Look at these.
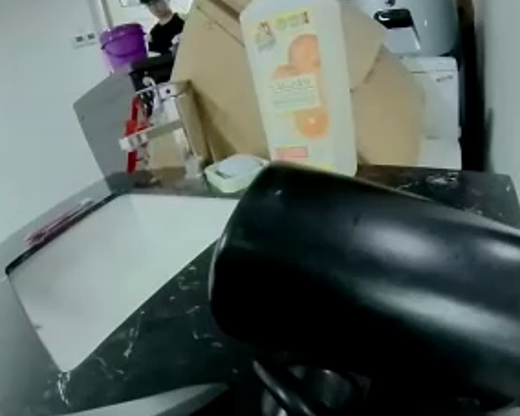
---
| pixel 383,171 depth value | 347 millimetres. |
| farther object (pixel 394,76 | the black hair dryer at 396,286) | Pixel 394,76. |
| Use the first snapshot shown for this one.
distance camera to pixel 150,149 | 685 millimetres. |
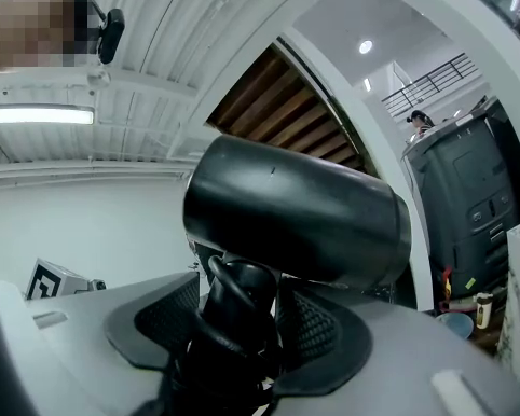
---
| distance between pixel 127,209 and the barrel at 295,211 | 2745 millimetres. |
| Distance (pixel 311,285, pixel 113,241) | 2625 millimetres. |
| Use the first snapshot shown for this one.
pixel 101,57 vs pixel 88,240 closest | Pixel 88,240. |
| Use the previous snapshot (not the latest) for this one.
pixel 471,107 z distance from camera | 1316 millimetres. |
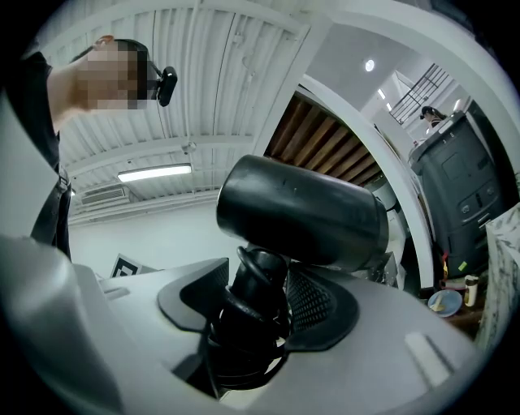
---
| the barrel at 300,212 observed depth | 78 millimetres. |
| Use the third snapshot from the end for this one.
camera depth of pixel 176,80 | 505 millimetres. |
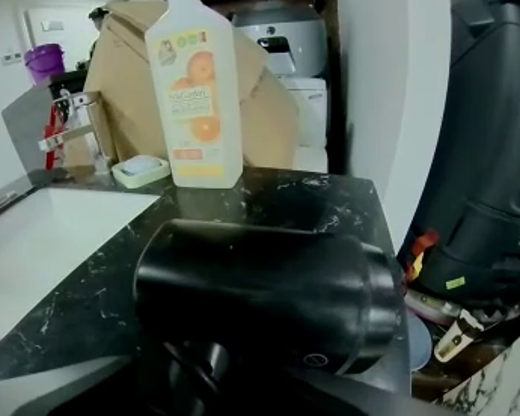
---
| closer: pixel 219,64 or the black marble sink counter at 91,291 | The black marble sink counter at 91,291. |
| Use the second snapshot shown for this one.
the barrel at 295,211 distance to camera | 68 millimetres. |
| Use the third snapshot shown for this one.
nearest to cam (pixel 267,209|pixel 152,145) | Pixel 267,209. |
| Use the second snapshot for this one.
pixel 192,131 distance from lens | 1904 millimetres. |
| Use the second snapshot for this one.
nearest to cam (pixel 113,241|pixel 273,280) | Pixel 273,280. |
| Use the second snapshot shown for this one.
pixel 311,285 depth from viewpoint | 80 millimetres. |
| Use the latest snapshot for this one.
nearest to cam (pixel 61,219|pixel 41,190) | Pixel 61,219. |
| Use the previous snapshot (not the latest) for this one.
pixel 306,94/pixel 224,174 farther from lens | Pixel 224,174. |
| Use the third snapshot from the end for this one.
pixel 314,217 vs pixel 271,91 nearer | Pixel 314,217. |
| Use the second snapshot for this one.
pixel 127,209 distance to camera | 1977 millimetres. |
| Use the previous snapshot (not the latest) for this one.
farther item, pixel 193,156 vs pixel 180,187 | Pixel 180,187. |
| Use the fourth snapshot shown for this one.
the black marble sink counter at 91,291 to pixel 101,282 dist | 13 millimetres. |
